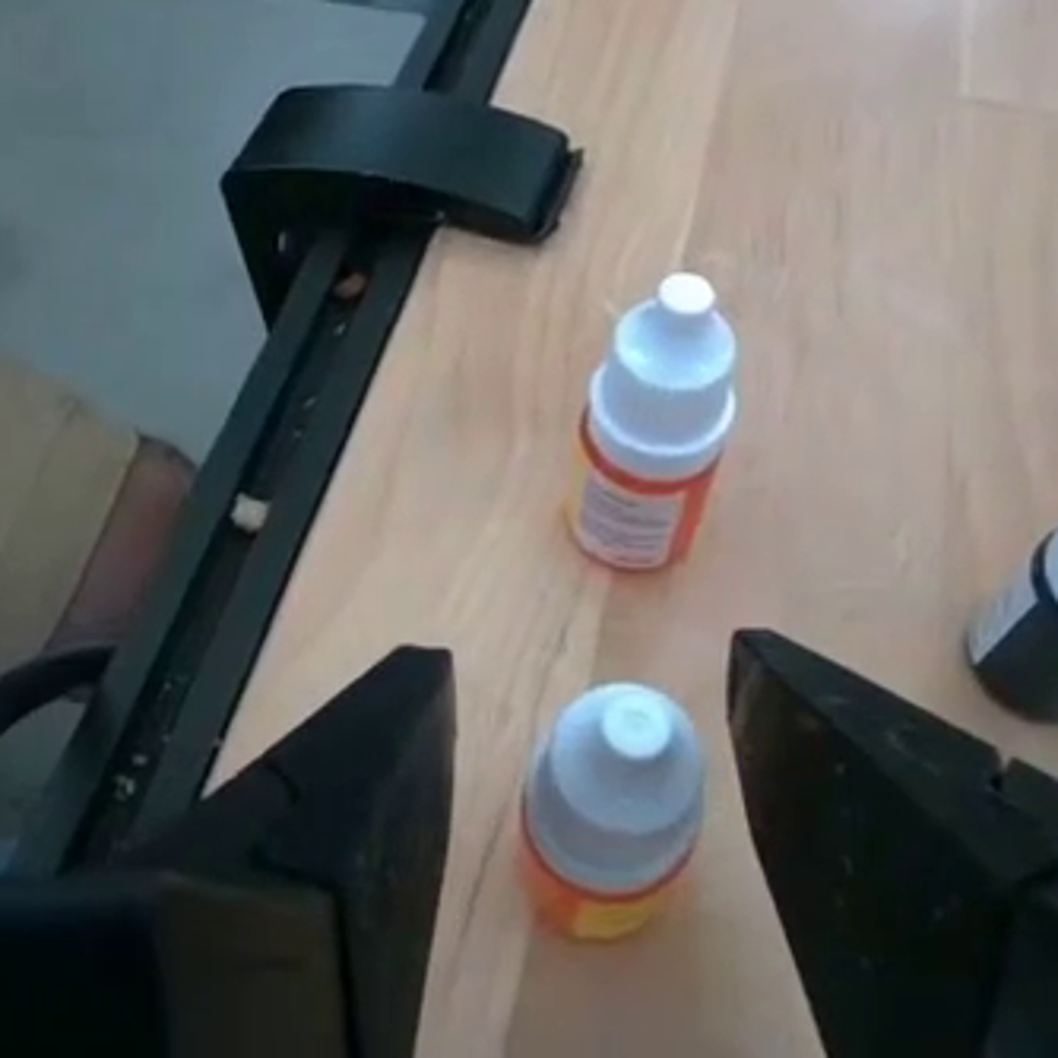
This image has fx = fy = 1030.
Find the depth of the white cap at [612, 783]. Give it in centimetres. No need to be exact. 9 centimetres
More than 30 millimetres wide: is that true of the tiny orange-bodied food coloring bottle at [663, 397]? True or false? false
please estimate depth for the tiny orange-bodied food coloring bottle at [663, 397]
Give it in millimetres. 117 millimetres
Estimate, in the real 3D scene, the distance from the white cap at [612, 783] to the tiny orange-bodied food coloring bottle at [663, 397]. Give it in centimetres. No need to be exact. 5 centimetres
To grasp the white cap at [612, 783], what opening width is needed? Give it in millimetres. 17 millimetres
